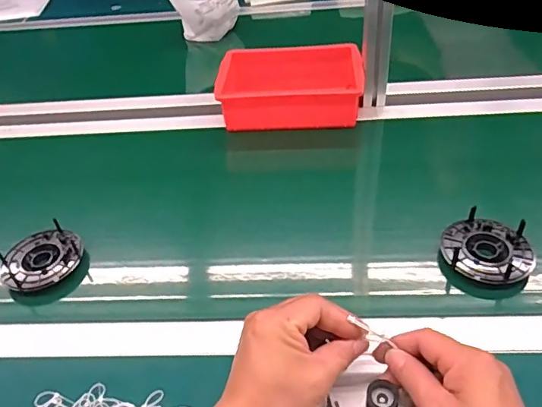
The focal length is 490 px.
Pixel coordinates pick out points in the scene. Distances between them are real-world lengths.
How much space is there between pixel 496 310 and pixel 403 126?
0.411 m

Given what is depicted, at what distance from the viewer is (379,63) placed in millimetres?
798

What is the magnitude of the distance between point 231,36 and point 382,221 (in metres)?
0.553

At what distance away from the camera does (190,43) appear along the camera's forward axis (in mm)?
1146

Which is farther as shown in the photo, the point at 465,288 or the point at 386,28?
the point at 386,28

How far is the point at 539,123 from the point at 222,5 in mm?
684

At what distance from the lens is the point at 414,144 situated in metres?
0.883

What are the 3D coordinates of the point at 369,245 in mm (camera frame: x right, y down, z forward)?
(218, 94, 1082)

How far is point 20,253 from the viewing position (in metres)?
0.644

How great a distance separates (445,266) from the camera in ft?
1.915

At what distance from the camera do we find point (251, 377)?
33.0 cm

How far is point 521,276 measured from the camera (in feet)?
1.810

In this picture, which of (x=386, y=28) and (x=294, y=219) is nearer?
(x=386, y=28)

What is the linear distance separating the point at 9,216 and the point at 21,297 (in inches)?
31.60

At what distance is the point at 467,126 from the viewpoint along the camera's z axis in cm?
85.4

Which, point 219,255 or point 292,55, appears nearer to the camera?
point 292,55

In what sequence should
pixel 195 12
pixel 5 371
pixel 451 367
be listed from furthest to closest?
pixel 195 12 > pixel 5 371 > pixel 451 367

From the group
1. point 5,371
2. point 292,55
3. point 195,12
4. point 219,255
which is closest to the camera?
point 5,371

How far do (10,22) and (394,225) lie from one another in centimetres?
113.4

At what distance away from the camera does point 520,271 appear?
553 mm

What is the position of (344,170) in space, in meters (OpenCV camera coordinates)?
(0.154, -0.070, 1.026)

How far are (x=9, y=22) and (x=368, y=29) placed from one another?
1.041m

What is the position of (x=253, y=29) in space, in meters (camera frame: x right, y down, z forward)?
(-0.045, -0.461, 1.289)
